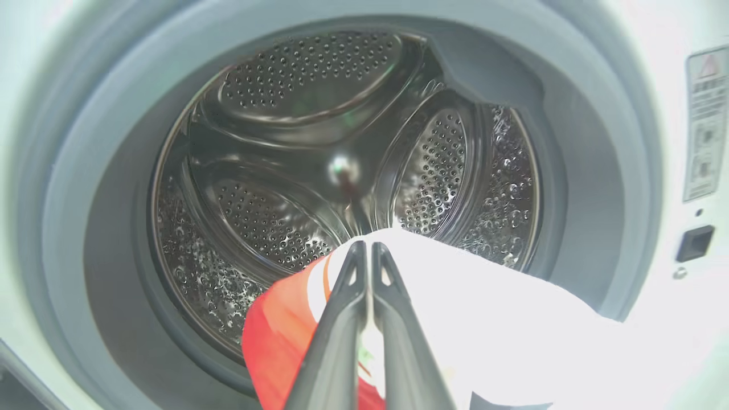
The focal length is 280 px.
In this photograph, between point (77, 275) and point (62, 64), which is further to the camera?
point (77, 275)

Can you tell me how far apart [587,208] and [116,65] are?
220 mm

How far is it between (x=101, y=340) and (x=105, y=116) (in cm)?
11.0

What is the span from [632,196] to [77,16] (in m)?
0.231

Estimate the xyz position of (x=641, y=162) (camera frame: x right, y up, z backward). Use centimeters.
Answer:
(12.5, 1.8, -12.1)

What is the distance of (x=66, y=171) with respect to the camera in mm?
100

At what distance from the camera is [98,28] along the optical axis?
0.084m

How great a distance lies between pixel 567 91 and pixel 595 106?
0.040 feet

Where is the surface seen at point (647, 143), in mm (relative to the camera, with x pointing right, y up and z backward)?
(126, 26, -119)

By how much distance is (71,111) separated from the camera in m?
0.093

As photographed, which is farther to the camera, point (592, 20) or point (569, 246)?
point (569, 246)

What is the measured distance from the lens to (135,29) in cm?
8.6

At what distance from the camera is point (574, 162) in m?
0.144

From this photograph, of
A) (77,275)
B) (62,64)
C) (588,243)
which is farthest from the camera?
(588,243)

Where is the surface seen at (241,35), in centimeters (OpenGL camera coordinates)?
(-4.1, 5.6, -9.2)

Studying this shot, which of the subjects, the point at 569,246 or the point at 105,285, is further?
the point at 569,246

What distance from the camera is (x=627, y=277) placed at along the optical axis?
5.83 inches

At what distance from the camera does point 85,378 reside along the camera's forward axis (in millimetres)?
132

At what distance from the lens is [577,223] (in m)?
0.162

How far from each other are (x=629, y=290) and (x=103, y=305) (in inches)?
10.89

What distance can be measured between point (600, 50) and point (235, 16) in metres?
0.131

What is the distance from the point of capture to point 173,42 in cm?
8.9

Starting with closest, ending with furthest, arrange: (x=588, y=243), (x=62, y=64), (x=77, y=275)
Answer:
(x=62, y=64)
(x=77, y=275)
(x=588, y=243)
